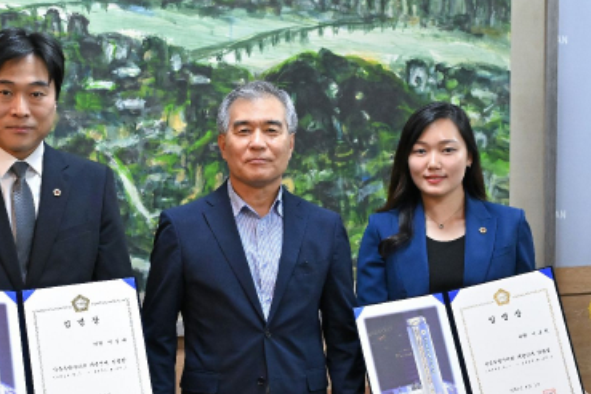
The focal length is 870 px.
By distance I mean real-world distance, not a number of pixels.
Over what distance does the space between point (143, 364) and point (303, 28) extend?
1.50m

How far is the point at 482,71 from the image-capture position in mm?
3196

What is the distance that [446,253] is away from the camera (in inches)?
81.8

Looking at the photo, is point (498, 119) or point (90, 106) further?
point (498, 119)

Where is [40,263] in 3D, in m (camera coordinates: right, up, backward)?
(-0.51, -0.13, -1.73)

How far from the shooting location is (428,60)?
122 inches

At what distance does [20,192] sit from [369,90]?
1.54 meters

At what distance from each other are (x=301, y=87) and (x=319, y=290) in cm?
113

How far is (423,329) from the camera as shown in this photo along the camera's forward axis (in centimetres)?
197

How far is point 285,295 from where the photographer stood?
189 cm

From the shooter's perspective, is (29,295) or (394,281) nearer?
(29,295)

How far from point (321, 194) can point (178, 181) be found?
1.66ft

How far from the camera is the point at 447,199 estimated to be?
2.13m

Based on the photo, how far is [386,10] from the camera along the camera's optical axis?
3.04 m

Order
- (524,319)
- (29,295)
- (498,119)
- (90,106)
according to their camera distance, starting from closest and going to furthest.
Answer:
(29,295)
(524,319)
(90,106)
(498,119)

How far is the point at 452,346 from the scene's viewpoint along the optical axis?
199 centimetres

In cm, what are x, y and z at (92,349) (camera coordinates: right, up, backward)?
(-41, -31, -173)

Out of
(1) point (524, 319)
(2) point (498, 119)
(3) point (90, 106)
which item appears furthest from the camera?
(2) point (498, 119)

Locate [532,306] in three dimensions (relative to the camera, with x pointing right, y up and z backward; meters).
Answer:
(0.54, -0.25, -2.03)

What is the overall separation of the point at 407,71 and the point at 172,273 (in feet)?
4.96

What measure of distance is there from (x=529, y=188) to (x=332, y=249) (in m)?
1.50

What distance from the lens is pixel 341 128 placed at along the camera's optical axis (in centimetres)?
299

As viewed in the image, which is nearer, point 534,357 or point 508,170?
point 534,357
